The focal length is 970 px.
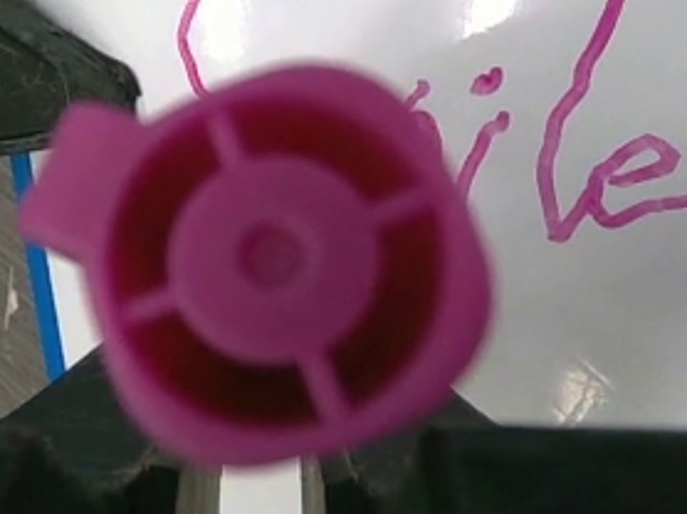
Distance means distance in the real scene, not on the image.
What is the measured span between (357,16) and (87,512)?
13.9 centimetres

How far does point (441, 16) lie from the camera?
0.540 feet

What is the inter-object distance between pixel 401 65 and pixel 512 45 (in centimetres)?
2.1

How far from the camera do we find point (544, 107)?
164mm

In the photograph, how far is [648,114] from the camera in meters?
0.158

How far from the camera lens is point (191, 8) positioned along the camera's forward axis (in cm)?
18.5

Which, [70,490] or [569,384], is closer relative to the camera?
[70,490]

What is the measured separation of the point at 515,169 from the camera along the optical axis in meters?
0.172

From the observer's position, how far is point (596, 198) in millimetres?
168

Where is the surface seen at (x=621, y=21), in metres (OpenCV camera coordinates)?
(0.044, -0.038, 0.153)

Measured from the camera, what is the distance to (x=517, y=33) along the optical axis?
161 millimetres

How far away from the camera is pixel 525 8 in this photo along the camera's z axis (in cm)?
15.8

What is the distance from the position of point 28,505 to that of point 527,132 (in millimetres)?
138

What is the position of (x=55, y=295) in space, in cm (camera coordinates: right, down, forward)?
(-7.0, 0.9, 23.4)

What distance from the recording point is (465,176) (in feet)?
0.578

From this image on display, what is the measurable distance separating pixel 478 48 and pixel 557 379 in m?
0.064

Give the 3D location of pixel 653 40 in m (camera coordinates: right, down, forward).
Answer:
(0.049, -0.034, 0.153)

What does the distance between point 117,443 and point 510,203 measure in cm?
11.2

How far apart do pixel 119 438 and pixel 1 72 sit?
13.9cm

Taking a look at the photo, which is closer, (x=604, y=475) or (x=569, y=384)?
(x=604, y=475)
